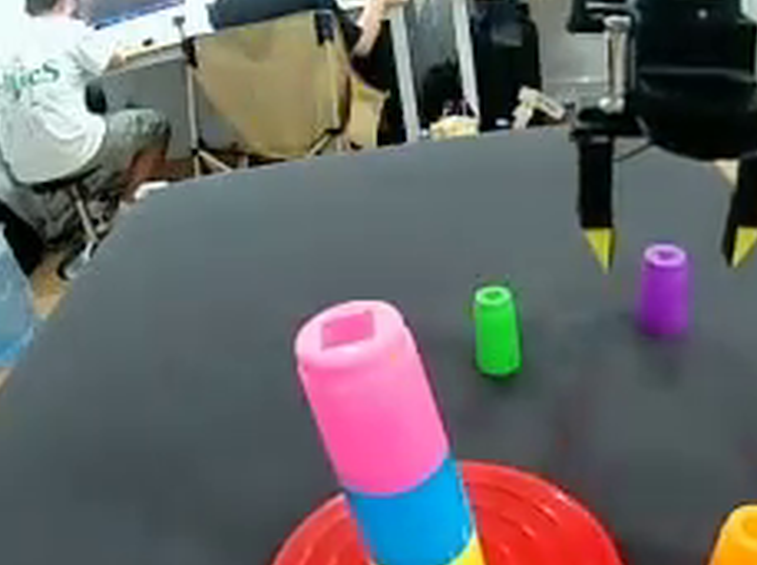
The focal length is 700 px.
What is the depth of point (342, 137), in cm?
208.4
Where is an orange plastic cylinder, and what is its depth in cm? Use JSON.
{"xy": [752, 536], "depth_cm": 27.4}
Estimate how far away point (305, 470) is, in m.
0.40
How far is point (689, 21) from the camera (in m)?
0.32
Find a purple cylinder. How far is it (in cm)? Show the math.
Position in the image: (662, 289)
Edge pixels: (664, 246), (664, 335)
Size in the image = 335 - 246 = 89 px
Actual size ~ 6.0 cm
Depth = focal length * actual size / size in the image = 700 * 6.0 / 89 = 47.2 cm
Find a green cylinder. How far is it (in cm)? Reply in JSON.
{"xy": [494, 302], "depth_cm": 42.3}
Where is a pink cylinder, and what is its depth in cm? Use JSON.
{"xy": [361, 368], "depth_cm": 20.1}
